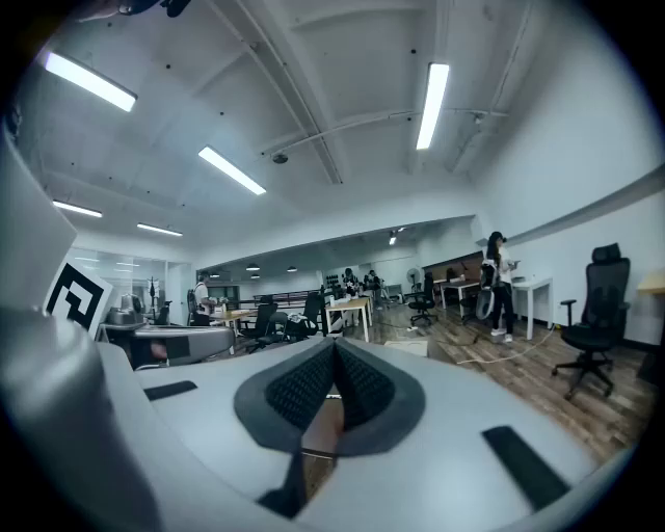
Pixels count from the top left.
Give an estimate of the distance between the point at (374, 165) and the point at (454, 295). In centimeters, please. Roughly 447 cm.
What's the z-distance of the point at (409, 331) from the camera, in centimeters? Roughly 282 cm.
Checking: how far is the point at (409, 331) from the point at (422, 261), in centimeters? Roughly 294 cm.
